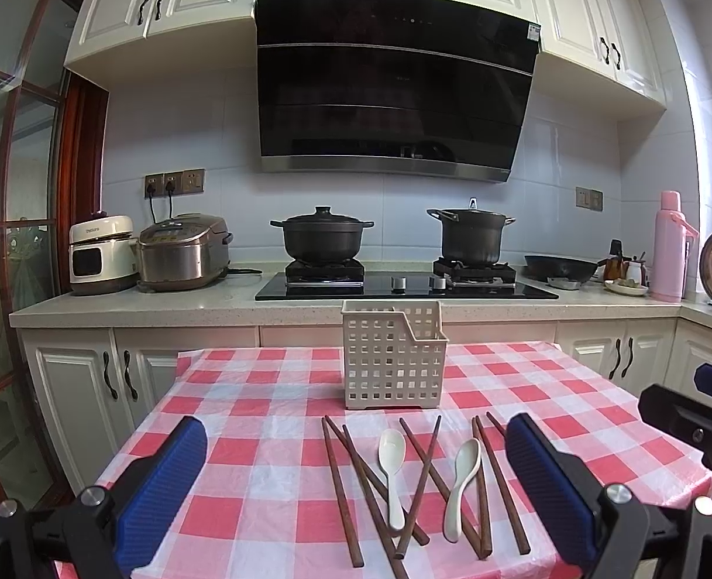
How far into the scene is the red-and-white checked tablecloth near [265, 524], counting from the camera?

roughly 27.4cm

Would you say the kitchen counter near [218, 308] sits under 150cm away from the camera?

yes

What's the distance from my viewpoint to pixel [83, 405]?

roughly 75.9cm

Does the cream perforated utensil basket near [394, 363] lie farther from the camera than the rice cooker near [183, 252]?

no

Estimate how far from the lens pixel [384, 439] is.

roughly 39.9cm

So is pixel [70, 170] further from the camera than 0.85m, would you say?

yes

